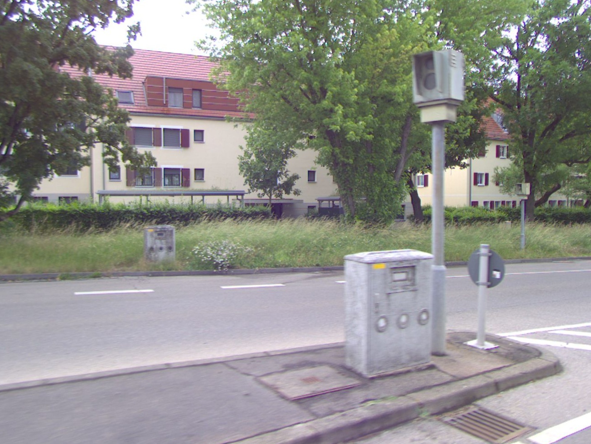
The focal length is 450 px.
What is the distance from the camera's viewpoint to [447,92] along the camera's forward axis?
4403 millimetres

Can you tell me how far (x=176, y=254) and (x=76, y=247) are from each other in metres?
2.90

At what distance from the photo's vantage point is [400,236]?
16.6 meters

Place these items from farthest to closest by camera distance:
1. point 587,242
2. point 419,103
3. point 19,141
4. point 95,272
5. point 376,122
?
point 587,242
point 376,122
point 19,141
point 95,272
point 419,103

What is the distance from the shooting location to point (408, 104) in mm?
4450

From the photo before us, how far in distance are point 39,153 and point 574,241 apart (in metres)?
22.8

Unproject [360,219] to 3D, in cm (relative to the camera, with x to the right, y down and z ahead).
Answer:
(236, -9, 1674)

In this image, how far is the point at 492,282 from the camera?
500cm

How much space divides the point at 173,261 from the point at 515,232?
17757 millimetres

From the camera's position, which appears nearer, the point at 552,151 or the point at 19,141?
the point at 19,141

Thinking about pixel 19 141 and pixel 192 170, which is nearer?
pixel 19 141

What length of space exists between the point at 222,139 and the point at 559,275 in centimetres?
2546

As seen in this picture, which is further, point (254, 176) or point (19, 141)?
point (254, 176)

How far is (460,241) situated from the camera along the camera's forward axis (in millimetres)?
17547

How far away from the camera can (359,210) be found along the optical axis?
18.8 meters

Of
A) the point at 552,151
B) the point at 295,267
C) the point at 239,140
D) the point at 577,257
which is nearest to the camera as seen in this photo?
the point at 295,267

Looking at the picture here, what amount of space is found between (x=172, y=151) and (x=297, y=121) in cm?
1588

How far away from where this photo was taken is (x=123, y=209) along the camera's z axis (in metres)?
20.6

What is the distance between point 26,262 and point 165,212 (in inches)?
446

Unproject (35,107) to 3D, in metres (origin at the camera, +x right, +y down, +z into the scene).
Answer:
(-7.38, -3.10, 11.95)

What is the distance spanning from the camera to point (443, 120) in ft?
14.9

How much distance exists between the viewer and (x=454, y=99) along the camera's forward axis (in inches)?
177

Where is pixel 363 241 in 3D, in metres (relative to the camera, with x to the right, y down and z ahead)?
(2.28, 0.64, 15.55)
